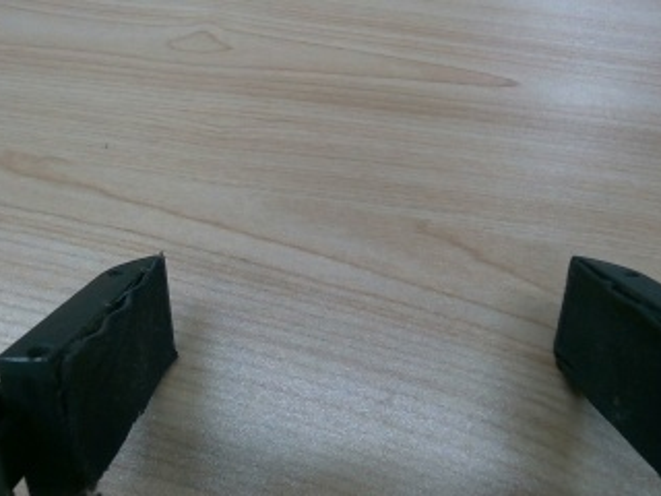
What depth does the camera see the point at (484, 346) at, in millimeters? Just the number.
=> 100
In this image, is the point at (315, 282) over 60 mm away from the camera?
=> Yep.
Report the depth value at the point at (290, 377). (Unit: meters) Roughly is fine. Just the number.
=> 0.10
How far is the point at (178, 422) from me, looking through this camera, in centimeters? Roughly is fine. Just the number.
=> 9
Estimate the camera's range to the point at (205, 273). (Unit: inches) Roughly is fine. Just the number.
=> 4
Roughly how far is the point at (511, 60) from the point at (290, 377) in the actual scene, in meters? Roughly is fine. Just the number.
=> 0.12
